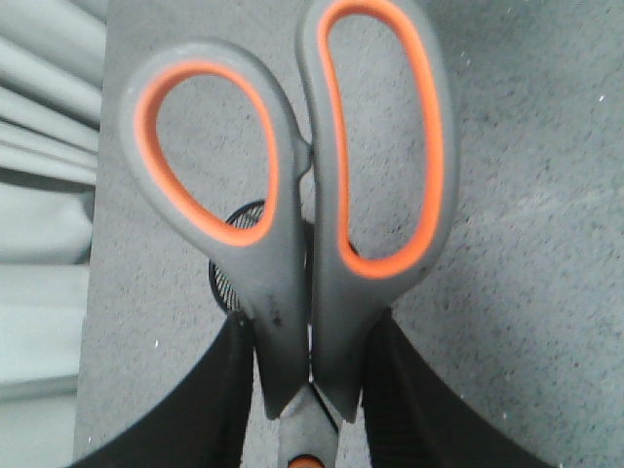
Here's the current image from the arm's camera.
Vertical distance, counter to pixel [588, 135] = 0.0 centimeters
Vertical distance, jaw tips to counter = 26.4 centimeters
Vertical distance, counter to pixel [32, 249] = 4.4 centimeters
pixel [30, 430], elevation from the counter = 4.8 centimeters
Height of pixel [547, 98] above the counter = 0.0 centimeters
